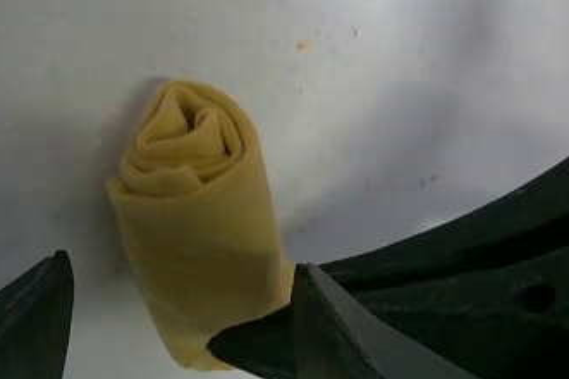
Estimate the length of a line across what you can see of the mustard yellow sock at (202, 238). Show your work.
Physical span ≈ 6.3 cm
Edge pixels: (162, 86), (225, 326)
Span in pixels = √((225 - 162)² + (326 - 86)²) = 248 px
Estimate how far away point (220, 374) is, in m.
0.219
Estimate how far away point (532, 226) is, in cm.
16.0
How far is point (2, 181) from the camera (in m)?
0.149
